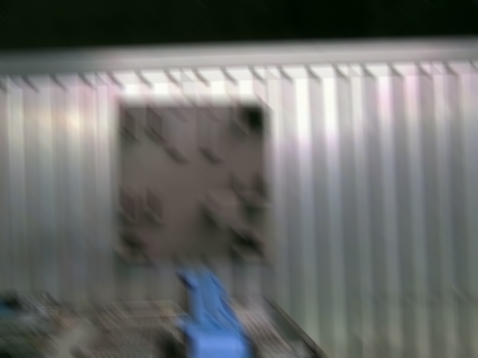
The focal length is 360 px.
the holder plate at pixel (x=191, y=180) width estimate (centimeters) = 20.2
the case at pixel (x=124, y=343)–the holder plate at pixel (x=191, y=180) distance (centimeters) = 22.4
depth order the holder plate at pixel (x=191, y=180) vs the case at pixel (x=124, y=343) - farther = holder plate
